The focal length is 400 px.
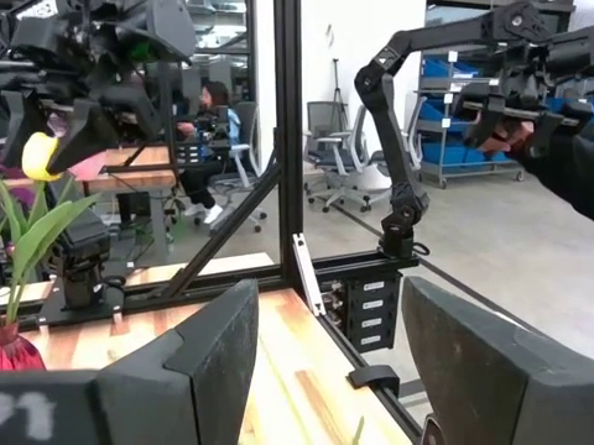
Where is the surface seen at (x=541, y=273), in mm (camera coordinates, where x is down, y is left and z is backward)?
(361, -1715, -2789)

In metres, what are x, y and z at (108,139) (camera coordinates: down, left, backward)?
(-0.089, 0.200, -0.424)

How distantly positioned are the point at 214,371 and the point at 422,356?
50 millimetres

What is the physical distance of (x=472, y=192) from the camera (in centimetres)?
492.3

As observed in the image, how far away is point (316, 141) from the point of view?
3958 millimetres

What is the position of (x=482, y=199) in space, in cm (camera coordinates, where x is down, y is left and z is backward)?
(-26.4, -213.7, -461.7)

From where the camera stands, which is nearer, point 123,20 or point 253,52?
point 123,20

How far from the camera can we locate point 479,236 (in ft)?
11.430

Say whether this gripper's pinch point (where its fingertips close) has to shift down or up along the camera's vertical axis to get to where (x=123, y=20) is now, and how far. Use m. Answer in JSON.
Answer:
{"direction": "up", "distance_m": 0.226}

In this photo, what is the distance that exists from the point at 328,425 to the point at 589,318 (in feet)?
8.057

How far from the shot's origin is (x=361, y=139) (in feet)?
12.835

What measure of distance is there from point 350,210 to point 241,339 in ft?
12.938

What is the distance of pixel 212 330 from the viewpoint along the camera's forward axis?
0.073 metres

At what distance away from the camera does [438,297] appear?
89 mm

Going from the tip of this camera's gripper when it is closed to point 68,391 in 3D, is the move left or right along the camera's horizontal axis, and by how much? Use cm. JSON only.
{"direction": "left", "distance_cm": 3.0}

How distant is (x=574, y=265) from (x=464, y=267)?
2.697ft

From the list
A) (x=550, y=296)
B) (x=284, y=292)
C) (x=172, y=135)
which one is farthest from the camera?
(x=550, y=296)

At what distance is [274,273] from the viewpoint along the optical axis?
0.776 metres

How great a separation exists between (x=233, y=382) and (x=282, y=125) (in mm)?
616

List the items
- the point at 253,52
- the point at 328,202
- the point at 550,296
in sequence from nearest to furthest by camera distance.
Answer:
the point at 550,296 < the point at 328,202 < the point at 253,52

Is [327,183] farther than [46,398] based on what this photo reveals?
Yes

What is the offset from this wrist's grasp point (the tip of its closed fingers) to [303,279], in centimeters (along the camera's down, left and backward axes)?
(8.0, -0.2, -58.8)

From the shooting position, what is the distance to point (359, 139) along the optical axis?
3.894m

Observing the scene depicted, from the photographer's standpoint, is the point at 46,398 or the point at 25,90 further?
the point at 25,90

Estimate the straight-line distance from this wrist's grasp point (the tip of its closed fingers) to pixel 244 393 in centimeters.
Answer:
3.5

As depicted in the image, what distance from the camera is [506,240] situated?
3.414 meters

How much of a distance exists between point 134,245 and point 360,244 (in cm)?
168.1
